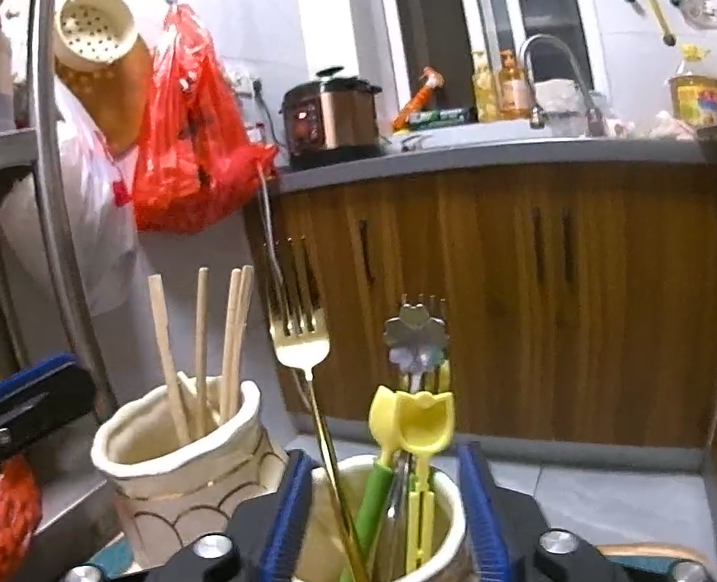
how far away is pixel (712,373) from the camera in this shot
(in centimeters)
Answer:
75.1 cm
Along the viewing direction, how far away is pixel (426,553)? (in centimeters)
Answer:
15.4 cm
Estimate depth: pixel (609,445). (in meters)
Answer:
0.917 m
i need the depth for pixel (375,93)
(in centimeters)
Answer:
121.6 cm
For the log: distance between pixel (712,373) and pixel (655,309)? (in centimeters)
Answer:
21.1 cm
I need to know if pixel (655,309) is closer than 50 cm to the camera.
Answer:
no
